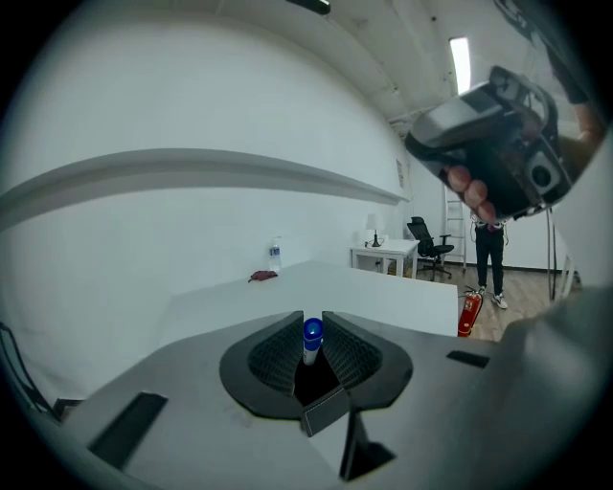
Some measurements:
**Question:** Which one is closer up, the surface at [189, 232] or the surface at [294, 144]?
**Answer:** surface at [189, 232]

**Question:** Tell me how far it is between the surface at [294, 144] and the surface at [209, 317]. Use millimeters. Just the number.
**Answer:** 974

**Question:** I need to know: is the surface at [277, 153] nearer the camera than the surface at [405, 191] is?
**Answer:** Yep

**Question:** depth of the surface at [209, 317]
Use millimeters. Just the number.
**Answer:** 423

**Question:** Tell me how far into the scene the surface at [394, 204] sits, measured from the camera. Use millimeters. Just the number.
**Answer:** 2231

